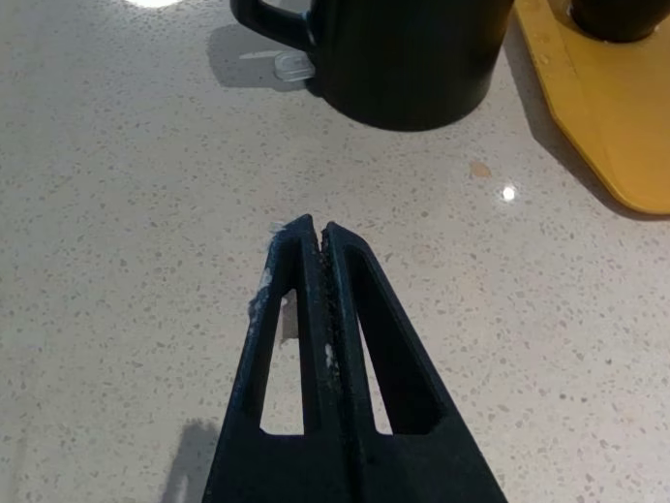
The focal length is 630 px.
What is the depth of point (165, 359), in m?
0.343
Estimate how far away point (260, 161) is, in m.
0.416
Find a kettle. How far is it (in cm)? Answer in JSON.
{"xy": [399, 34], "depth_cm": 37.3}
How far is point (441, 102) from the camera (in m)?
0.413
